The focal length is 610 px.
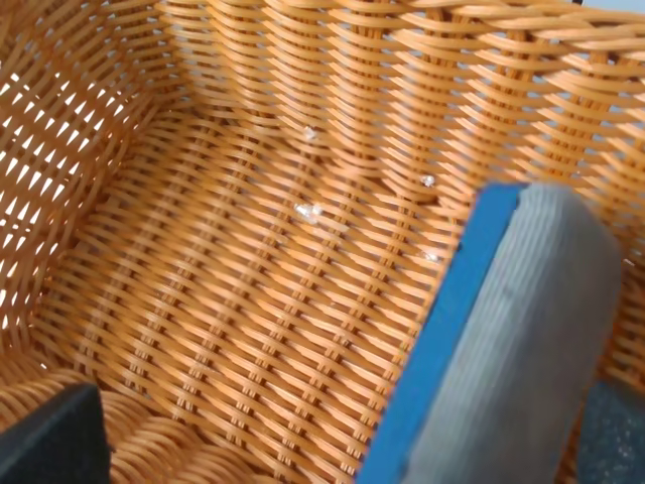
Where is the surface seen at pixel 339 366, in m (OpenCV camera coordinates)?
(0.006, 0.054, 0.268)

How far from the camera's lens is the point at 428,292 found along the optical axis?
0.270m

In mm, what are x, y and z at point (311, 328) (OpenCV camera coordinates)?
(-6, 38, 277)

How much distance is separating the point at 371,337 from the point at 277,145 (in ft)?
0.352

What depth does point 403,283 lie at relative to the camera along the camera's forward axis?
0.903 feet

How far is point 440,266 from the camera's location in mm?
272

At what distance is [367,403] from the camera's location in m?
0.262

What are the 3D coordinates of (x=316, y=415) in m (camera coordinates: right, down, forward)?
(-0.003, 0.074, 0.264)

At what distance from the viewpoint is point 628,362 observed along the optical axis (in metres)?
0.236

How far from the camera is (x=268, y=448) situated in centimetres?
26.4

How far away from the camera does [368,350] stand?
26.8 cm

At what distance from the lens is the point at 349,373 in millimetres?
267

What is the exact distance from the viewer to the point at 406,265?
0.278 m
